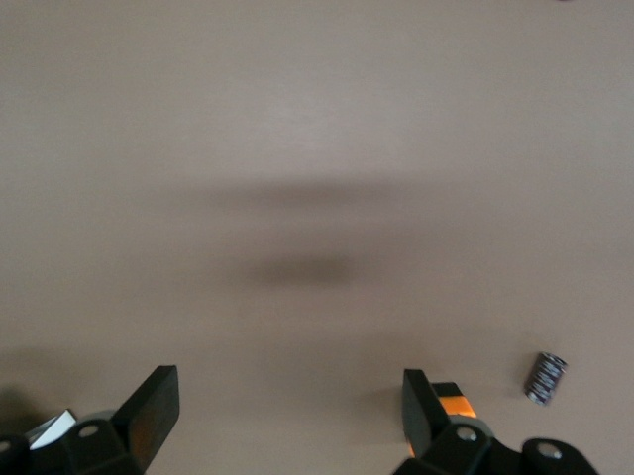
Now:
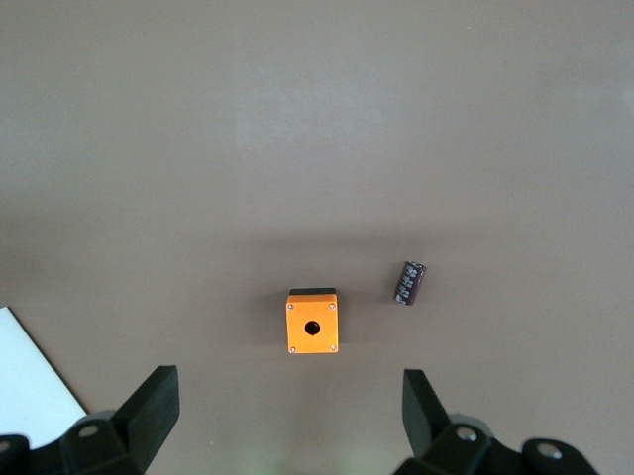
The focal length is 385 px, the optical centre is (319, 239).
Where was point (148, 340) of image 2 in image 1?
[234, 442]
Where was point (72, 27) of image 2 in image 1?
[156, 85]
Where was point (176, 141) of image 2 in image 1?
[279, 220]
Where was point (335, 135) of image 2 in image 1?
[470, 213]
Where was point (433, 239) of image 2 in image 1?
[572, 329]
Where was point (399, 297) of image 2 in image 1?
[534, 396]
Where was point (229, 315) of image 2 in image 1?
[331, 413]
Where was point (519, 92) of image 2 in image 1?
out of view
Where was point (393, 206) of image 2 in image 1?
[530, 293]
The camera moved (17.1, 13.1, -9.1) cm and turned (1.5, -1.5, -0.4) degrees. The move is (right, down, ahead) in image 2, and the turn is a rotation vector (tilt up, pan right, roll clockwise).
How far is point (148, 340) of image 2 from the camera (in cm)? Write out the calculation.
Match in image 1: (234, 442)
Lens distortion: small
Without the rotation = (234, 442) rotated by (-1.5, 1.5, 0.4) degrees = (242, 453)
Disparity in y = 453 − 340 = 113 px
Pixels from centre = 453 − 239 = 214 px
Depth = (focal length × move down − pixels from centre × move ahead) / disparity = (385 × 13.1 − 214 × (-9.1)) / 113 = (5043.5 − (-1947.4)) / 113 = 6990.9 / 113 = 61.9 cm
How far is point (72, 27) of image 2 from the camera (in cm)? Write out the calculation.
Match in image 1: (156, 85)
Lens distortion: small
Without the rotation = (156, 85) rotated by (-1.5, 1.5, 0.4) degrees = (170, 97)
Disparity in x = 170 − 72 = 98 px
Pixels from centre = 170 − 319 = -149 px
Depth = (focal length × move right − pixels from centre × move ahead) / disparity = (385 × 17.1 − (-149) × (-9.1)) / 98 = (6583.5 − 1355.9) / 98 = 5227.6 / 98 = 53.3 cm
